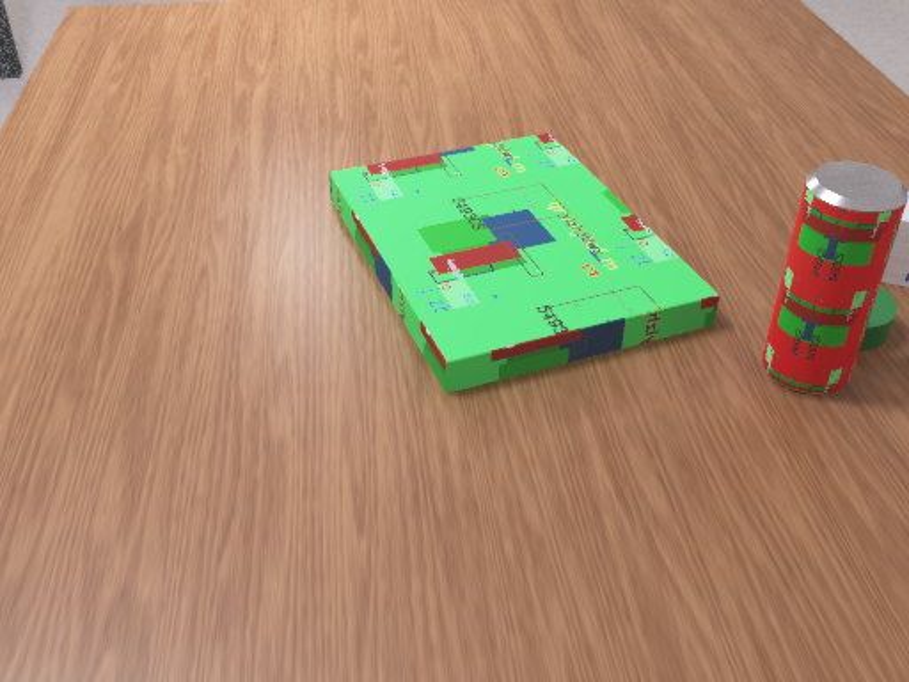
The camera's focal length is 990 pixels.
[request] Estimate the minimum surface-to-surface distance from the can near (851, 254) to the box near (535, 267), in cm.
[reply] About 4.0 centimeters
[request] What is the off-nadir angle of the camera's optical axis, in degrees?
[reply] About 52 deg
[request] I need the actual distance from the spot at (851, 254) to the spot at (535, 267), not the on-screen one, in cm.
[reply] About 20.6 centimeters
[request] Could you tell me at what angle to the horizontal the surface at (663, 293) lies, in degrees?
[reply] About 0 deg
